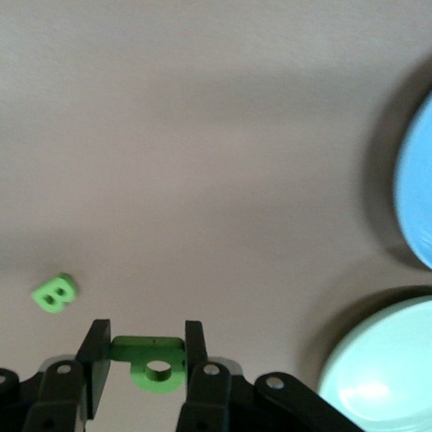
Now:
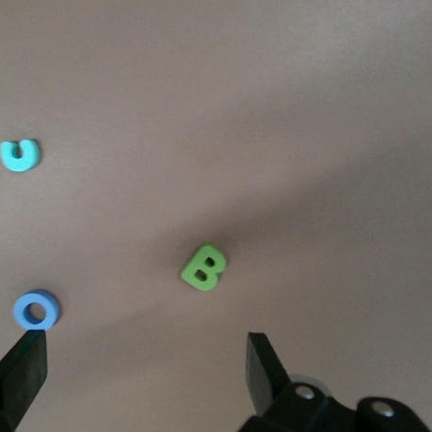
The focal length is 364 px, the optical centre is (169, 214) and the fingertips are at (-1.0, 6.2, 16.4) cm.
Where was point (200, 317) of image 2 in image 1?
[40, 330]
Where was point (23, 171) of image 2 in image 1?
out of view
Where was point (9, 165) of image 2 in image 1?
out of view
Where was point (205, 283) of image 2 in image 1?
[52, 307]
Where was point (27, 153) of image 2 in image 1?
out of view
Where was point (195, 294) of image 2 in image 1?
[41, 312]
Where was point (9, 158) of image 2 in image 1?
out of view
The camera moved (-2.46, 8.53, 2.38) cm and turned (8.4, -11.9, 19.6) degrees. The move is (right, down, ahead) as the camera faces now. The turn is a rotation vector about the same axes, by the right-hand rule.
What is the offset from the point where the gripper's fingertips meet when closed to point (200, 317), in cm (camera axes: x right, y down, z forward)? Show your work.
In image 1: (40, 330)
Lens distortion: small
Corrected for the turn = (40, 330) rotated by (-8.4, 11.9, -19.6) degrees = (169, 411)
Disparity in y = 411 - 317 = 94 px
Pixels from centre = 411 - 214 = 197 px
Depth = (focal length * move down - pixels from centre * move ahead) / disparity = (364 * 8.53 - 197 * 2.38) / 94 = (3104.92 - 468.86) / 94 = 2636.06 / 94 = 28.0 cm
Right of the camera = (x - centre x) * depth / focal length = (200 - 169) * 28.0 / 364 = 2.4 cm
Down from the camera = (y - centre y) * depth / focal length = (317 - 214) * 28.0 / 364 = 7.9 cm
Offset = (right, down, depth) - fingertips = (2.4, 7.9, 28.0) - (-1.0, 6.2, 16.4) = (3.4, 1.7, 11.6) cm
Between the fingers? no
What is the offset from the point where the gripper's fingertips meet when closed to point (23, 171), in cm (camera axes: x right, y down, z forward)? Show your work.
In image 1: out of view, so can't triangulate
Depth by eye ~ 26.1 cm
Right of the camera = (x - centre x) * depth / focal length = (23 - 169) * 26.1 / 364 = -10.5 cm
Down from the camera = (y - centre y) * depth / focal length = (171 - 214) * 26.1 / 364 = -3.1 cm
Offset = (right, down, depth) - fingertips = (-10.5, -3.1, 26.1) - (-1.0, 6.2, 16.4) = (-9.5, -9.3, 9.7) cm
Between the fingers? no
